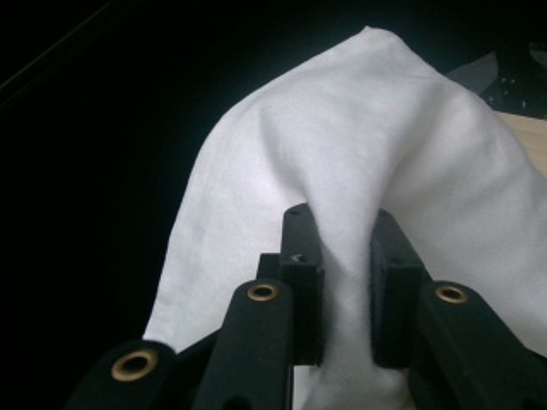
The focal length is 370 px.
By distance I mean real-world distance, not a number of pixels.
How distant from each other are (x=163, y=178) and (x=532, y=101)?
1435mm

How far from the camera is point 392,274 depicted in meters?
0.07

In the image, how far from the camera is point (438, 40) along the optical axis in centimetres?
136.6

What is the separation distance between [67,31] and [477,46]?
4.798 ft

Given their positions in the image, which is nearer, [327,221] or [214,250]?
[327,221]

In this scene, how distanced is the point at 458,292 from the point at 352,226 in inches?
1.15

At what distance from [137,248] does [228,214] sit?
0.91 m

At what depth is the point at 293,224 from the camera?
0.297 feet

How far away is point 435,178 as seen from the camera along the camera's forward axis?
120 mm

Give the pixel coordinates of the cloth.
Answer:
(380, 128)

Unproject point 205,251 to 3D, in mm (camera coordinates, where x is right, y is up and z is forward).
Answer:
(-24, -17, 137)

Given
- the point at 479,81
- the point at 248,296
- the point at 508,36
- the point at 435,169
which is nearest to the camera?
the point at 248,296

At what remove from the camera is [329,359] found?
0.08 metres

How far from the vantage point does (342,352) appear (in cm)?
8.1

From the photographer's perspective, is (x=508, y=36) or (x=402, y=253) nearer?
(x=402, y=253)

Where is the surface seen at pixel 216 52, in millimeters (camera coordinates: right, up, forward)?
(-139, 373, 914)

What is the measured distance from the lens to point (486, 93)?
5.045ft

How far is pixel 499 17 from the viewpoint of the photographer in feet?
4.16
